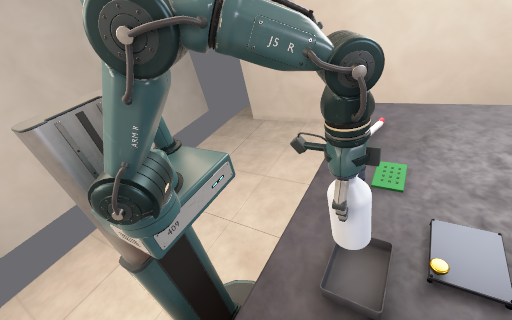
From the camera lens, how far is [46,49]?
2280mm

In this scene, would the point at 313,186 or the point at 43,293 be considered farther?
the point at 43,293

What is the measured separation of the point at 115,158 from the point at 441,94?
8.897ft

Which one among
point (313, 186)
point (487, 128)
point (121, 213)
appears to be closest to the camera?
point (121, 213)

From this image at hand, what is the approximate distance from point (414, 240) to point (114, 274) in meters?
1.973

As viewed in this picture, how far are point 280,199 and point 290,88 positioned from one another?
1487 millimetres

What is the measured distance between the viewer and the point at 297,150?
397 mm

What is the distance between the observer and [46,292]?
1.799 metres

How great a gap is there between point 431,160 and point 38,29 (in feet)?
10.363

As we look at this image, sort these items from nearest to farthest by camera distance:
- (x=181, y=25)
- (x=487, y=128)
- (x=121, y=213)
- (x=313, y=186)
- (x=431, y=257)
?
(x=181, y=25) → (x=121, y=213) → (x=431, y=257) → (x=313, y=186) → (x=487, y=128)

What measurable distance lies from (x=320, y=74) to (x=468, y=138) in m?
0.957

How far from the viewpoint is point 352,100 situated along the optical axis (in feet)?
0.922

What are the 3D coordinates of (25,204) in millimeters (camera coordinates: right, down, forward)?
(-2183, 422, 2309)

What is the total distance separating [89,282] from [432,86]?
3.247m

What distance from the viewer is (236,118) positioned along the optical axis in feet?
11.997

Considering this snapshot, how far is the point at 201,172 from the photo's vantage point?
57.8 cm

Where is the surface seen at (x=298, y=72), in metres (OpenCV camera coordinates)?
(0.482, -0.992, 2.763)

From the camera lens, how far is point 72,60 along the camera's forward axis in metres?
2.461

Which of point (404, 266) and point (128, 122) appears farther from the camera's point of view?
point (404, 266)

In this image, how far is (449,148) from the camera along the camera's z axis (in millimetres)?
895

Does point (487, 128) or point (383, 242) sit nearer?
point (383, 242)

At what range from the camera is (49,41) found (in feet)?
7.514

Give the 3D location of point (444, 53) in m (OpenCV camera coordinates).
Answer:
(1.566, -0.885, 2.025)
